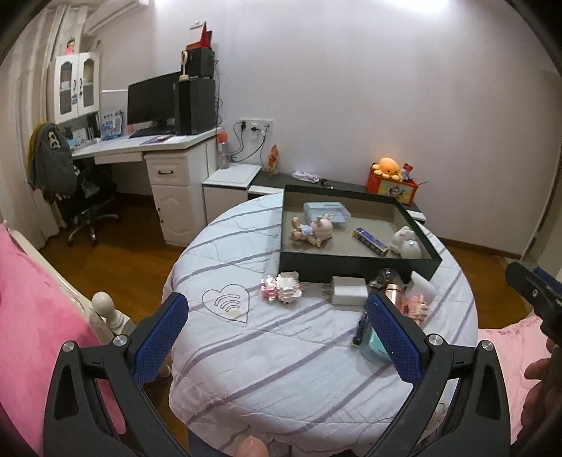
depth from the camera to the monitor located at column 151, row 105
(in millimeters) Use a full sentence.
The distance between the camera and the monitor located at column 151, row 105 comes out to 1221 millimeters.
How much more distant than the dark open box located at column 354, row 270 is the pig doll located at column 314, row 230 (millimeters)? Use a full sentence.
How much farther the pig doll located at column 314, row 230 is than the dark open box located at column 354, row 270 from the camera: 79 millimeters.
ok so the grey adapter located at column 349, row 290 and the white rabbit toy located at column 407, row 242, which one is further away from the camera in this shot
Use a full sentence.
When the grey adapter located at column 349, row 290 and the white rabbit toy located at column 407, row 242 are compared by camera distance, the farther is the white rabbit toy.
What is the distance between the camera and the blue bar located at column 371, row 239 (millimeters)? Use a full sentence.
Relative to the camera, the blue bar located at column 371, row 239 sits at a depth of 384 millimeters.
